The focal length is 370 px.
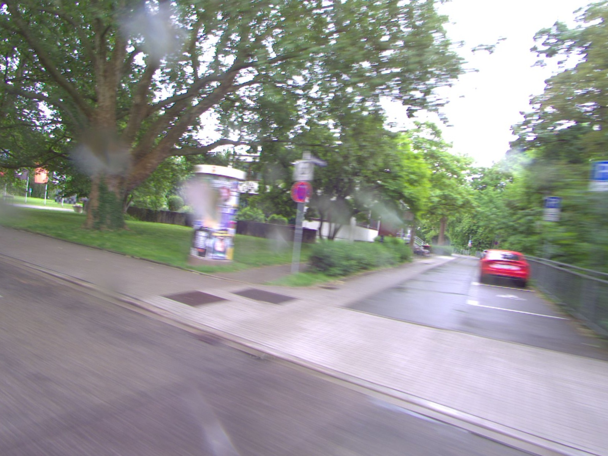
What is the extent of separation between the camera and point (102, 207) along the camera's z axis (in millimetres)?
15429

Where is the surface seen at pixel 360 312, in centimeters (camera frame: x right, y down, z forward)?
(114, 163, 755)

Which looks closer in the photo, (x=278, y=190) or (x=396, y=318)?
(x=396, y=318)

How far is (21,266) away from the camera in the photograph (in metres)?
8.32

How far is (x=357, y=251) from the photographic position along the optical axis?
611 inches

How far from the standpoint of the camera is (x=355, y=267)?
14.8 m

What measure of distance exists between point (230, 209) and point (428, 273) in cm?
1092

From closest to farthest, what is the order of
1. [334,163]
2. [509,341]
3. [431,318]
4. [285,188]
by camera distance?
[509,341] → [431,318] → [334,163] → [285,188]

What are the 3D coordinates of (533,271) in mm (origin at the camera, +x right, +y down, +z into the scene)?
(10094, 1862, 16725)

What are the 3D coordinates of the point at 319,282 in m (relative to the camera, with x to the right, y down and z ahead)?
(0.45, 1.56, 11.12)

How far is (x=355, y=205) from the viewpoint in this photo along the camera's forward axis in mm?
30985

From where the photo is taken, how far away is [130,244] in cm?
1317

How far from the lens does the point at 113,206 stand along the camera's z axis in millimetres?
15644

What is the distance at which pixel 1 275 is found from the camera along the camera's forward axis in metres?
7.27

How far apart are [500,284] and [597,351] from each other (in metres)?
10.3

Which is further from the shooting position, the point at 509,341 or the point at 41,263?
the point at 41,263

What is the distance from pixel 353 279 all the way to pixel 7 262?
10.0 m

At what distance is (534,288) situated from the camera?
1559 cm

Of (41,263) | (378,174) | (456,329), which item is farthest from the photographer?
(378,174)

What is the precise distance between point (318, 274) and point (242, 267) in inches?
99.1

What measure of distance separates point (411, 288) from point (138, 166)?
12449 millimetres

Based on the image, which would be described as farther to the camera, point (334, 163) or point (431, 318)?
point (334, 163)

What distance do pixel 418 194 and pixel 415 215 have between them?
4.97 m
